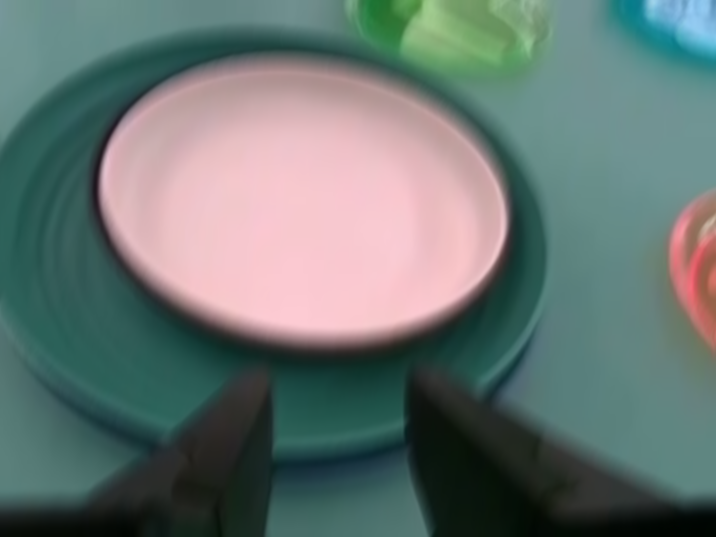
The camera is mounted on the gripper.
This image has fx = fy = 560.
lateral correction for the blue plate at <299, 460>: left by 0.4 cm
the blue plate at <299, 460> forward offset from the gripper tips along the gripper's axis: 5.6 cm
